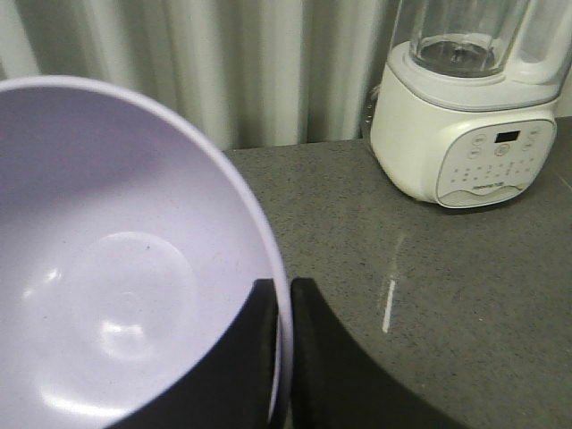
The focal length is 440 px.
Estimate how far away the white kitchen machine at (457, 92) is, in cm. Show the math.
Actual size ≈ 21.3 cm
Opposite edges: (383, 77), (552, 113)
Size in pixels = √((552 - 383)² + (113 - 77)²) = 173 px
Depth = focal length · actual size / size in pixels = 440 · 21.3 / 173 = 54.2 cm
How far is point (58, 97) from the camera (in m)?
0.130
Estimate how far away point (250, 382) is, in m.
0.070
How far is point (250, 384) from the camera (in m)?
0.070
